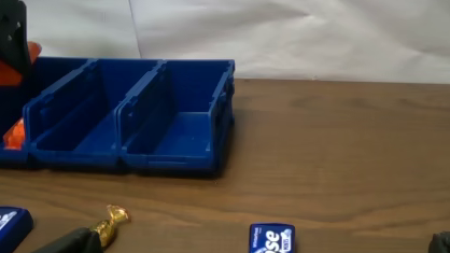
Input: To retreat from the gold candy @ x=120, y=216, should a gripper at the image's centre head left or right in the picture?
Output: right
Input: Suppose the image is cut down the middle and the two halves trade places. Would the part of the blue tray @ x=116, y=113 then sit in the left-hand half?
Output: no
